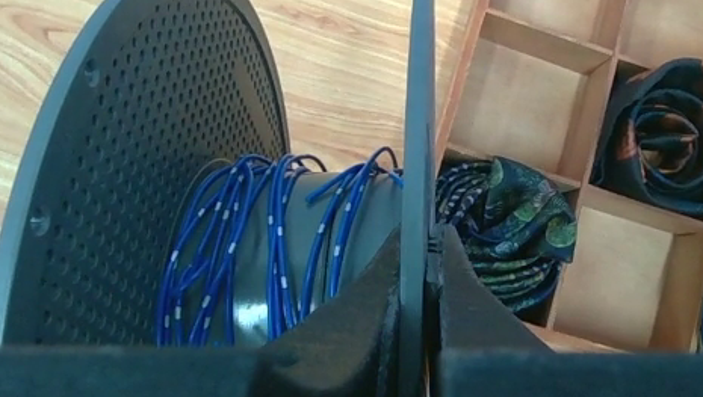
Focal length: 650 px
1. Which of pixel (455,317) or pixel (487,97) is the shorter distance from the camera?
That would be pixel (455,317).
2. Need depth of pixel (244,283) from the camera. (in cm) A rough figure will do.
Looks like 16 cm.
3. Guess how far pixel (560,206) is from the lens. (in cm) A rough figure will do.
It's 33 cm away.
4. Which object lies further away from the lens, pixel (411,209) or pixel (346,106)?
Pixel (346,106) is the farther one.
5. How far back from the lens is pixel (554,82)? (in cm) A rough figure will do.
41 cm, roughly.
